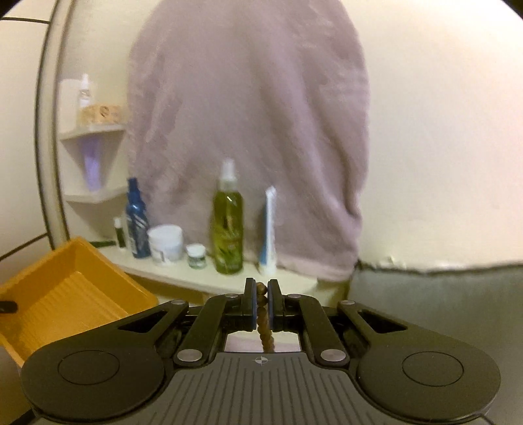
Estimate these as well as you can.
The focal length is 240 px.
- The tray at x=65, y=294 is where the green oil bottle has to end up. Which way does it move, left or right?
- Left
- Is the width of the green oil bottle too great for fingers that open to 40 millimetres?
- Yep
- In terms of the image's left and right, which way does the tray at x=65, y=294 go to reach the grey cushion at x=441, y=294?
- Right
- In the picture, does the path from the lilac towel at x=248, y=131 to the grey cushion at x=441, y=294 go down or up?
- Down
